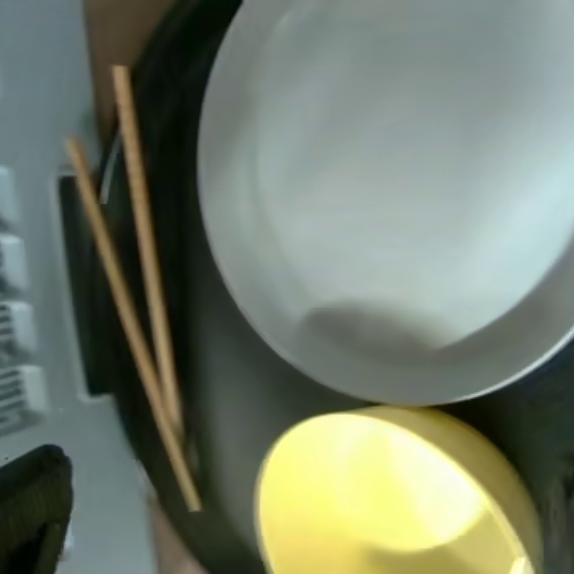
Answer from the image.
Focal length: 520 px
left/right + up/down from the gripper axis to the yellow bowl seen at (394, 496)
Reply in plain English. Go 38 millimetres right and 115 millimetres down.
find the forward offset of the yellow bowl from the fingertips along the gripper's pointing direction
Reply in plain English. 104 millimetres ahead.
